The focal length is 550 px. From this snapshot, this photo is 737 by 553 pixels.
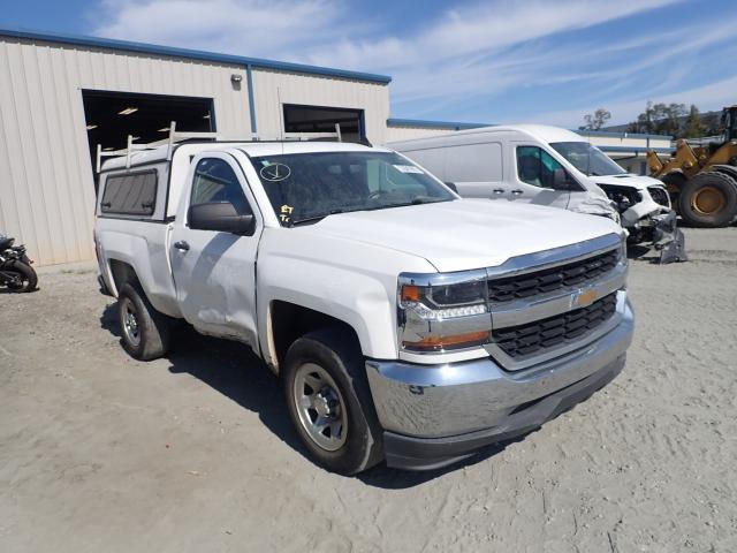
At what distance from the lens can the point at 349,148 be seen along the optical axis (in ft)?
14.9

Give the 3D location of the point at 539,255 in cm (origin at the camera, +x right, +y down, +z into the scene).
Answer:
(87, -11, 280)

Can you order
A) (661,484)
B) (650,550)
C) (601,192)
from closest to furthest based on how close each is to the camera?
(650,550)
(661,484)
(601,192)

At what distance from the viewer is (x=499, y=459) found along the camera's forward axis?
3.34 metres

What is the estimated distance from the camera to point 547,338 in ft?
9.53

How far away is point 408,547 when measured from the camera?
2646 millimetres

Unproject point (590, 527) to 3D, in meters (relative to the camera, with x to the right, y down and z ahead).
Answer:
(1.09, 1.23, 2.68)

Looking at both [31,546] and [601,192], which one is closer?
[31,546]

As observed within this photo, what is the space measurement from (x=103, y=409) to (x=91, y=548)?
187cm

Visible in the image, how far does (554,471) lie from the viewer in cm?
317

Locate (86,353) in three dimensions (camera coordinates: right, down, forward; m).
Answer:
(-3.04, 0.83, 5.92)

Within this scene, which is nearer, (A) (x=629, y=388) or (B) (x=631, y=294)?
(A) (x=629, y=388)

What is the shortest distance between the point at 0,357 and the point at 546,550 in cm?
584

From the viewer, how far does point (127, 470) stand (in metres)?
3.47

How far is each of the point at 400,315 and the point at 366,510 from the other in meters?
1.13

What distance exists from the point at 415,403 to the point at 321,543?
2.81ft

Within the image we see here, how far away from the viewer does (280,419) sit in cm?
407

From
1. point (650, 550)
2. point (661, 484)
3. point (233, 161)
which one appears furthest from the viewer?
point (233, 161)

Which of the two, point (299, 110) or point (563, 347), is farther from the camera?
point (299, 110)

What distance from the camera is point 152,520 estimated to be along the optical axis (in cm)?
295

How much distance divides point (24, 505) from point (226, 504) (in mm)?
1189

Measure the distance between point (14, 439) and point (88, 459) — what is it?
766 mm

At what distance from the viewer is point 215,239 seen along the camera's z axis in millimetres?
3934
